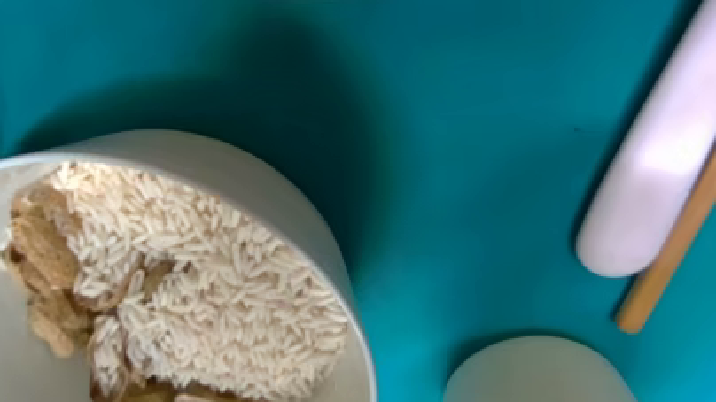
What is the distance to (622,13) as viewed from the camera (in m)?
0.135

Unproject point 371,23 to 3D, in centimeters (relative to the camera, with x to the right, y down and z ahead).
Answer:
(0.3, -4.2, 14.0)

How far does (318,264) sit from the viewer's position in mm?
115

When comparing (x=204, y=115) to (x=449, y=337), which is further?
(x=449, y=337)

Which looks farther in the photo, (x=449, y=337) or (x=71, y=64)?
(x=449, y=337)

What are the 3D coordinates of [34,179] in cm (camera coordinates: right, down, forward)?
(-8.3, -0.5, 14.5)

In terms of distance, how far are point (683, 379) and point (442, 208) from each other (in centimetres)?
10.0

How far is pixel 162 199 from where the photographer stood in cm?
14.6

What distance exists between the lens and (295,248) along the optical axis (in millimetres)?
112

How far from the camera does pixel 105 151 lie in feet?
0.379

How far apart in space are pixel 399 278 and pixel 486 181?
3.9 cm

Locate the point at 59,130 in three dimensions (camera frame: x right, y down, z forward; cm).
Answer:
(-8.3, -2.0, 15.7)

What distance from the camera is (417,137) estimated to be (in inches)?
5.97

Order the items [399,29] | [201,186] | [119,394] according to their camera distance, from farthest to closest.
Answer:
[119,394]
[399,29]
[201,186]

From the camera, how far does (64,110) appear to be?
15.5 centimetres

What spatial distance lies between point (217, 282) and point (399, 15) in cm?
8.2

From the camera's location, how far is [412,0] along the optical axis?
13.7cm

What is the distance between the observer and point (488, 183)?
6.15 inches

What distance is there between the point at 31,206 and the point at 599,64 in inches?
5.73

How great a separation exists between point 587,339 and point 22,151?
6.94 inches

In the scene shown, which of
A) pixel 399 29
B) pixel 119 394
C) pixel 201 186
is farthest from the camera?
pixel 119 394

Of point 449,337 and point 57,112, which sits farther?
point 449,337
